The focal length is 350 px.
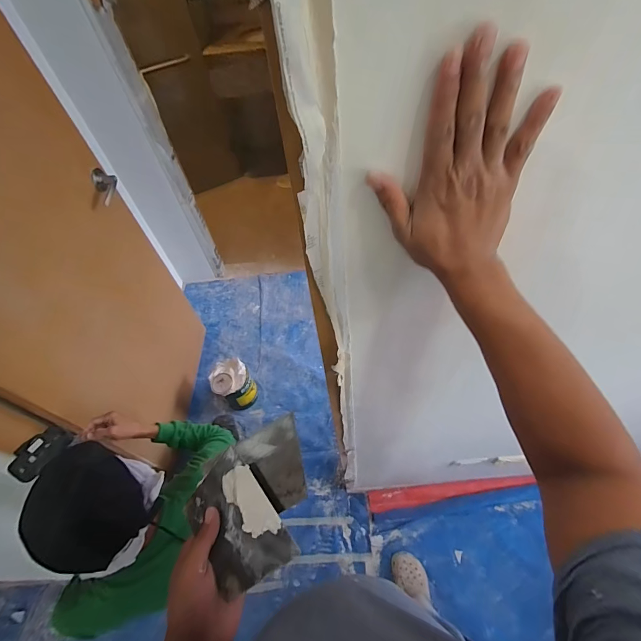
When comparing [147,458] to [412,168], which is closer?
[412,168]

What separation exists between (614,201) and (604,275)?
35.9 centimetres

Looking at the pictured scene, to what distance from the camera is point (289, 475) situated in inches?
16.14

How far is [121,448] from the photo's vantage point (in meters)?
1.21

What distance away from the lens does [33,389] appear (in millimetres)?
882

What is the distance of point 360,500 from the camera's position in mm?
1380

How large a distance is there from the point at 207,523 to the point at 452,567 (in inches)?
49.39

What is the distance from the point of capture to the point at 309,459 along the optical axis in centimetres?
151.9

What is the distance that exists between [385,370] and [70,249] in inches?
36.64

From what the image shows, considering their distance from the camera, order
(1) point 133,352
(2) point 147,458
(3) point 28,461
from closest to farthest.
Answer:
(3) point 28,461
(1) point 133,352
(2) point 147,458

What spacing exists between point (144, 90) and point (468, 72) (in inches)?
63.59

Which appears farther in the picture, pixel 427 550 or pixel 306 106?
pixel 427 550

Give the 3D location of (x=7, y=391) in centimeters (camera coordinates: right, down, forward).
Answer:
(-73.9, 16.7, 82.2)

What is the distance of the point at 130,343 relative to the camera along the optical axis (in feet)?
3.78

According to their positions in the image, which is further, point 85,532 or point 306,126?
point 85,532

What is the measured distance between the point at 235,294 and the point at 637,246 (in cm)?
206.3

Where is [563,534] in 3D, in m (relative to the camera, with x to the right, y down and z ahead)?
(0.203, 0.179, 0.287)

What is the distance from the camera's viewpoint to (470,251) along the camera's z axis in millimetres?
316

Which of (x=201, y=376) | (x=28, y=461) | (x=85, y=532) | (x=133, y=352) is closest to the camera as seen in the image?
(x=85, y=532)

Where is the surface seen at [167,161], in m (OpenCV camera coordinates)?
(-0.677, -0.702, 1.541)

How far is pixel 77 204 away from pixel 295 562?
144.0cm

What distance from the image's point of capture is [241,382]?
4.951 ft

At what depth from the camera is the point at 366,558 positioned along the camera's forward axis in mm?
1288
